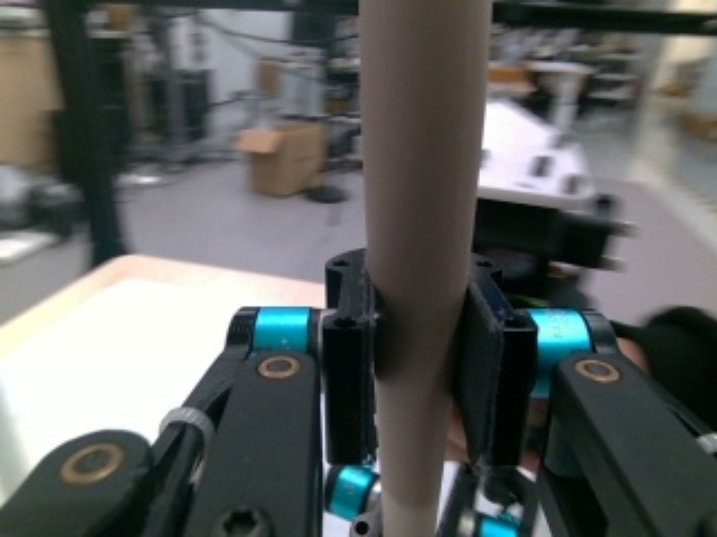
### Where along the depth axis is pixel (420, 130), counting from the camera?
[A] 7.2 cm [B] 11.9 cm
[A]

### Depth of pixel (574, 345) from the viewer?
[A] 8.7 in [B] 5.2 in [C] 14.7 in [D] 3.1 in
[D]

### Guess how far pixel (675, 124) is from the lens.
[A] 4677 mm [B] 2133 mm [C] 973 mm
[A]

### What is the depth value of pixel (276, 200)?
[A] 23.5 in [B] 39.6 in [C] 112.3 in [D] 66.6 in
[C]

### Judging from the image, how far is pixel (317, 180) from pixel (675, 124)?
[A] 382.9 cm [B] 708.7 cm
[A]

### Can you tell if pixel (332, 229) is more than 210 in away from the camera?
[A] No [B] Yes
[A]

